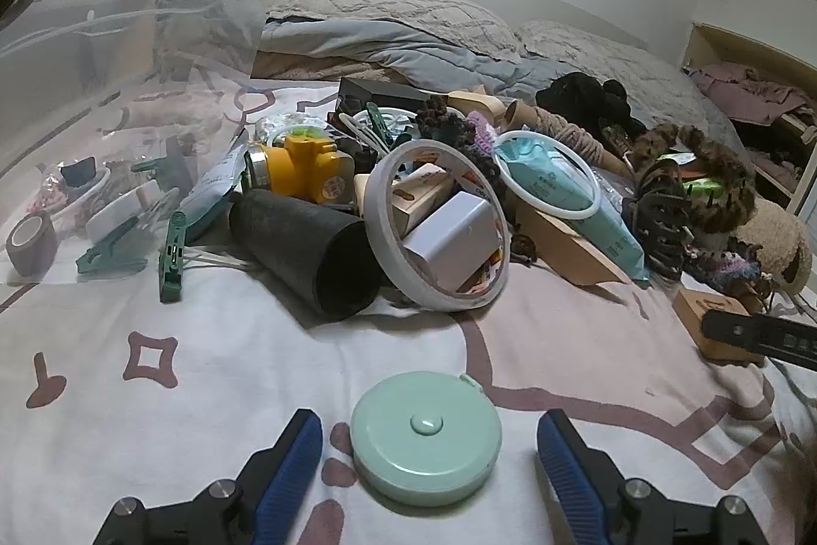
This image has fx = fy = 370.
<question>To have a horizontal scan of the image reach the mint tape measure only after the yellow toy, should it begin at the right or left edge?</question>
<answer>left</answer>
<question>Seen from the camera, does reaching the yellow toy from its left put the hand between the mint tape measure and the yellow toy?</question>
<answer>no</answer>
